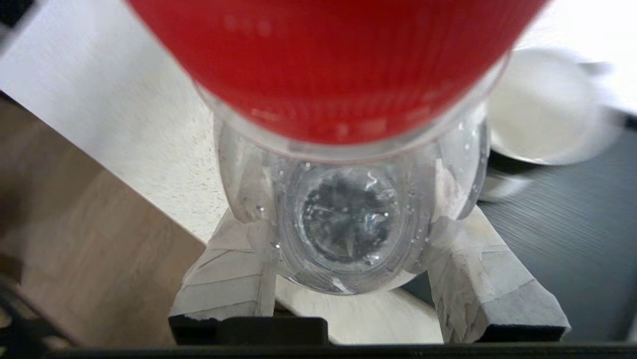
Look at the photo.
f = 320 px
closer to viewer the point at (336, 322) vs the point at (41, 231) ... point at (336, 322)
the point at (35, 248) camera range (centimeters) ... 142
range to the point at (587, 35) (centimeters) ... 33
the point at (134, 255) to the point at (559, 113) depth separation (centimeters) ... 108
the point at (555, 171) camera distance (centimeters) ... 30
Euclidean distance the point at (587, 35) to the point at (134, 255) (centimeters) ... 149
